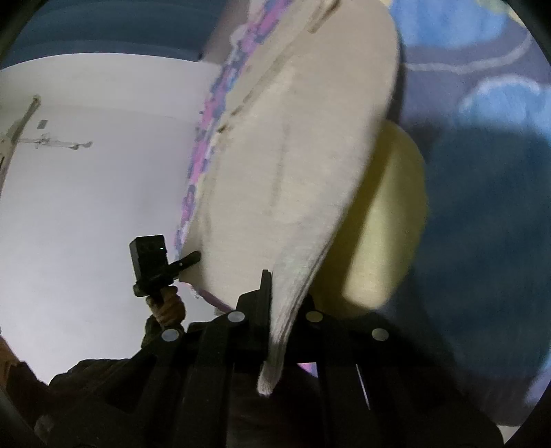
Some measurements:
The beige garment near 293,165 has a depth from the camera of 15.2 cm.
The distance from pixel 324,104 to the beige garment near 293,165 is 5.2 cm.
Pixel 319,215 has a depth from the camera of 10.9 cm.
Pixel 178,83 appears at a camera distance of 95.7 cm.
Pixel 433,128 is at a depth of 6.4 cm.
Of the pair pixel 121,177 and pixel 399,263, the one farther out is pixel 121,177.
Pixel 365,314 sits 8.4 cm from the camera.
